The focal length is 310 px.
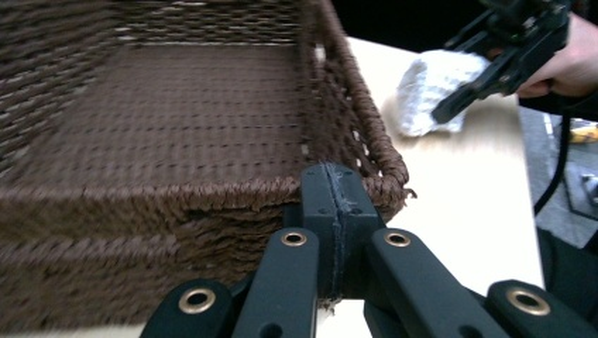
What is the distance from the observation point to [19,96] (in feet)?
0.90

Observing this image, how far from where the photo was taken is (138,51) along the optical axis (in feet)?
1.38

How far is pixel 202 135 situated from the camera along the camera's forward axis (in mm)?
309

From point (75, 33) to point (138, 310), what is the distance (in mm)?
330

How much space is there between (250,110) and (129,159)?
0.433 ft

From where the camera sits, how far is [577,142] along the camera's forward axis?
141.6 cm

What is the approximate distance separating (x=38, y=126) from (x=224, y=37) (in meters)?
0.25

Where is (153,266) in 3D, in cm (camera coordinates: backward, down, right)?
(-14.2, 4.6, -6.8)

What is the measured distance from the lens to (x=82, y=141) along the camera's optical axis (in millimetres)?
294

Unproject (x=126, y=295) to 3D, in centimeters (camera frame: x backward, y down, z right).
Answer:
(-15.8, 6.5, -9.0)

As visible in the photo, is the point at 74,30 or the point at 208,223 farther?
the point at 74,30

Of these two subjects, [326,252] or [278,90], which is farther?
[278,90]

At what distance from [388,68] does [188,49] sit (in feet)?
0.94

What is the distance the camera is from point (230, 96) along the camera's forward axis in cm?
35.8

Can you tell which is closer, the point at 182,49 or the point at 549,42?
the point at 549,42

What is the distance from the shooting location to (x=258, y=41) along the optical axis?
17.53 inches

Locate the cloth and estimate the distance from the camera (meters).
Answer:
(429, 90), 0.296 meters

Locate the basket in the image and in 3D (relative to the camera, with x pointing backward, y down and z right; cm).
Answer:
(177, 204), at (-9.9, 1.2, -4.0)

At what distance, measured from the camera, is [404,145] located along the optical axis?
322 mm
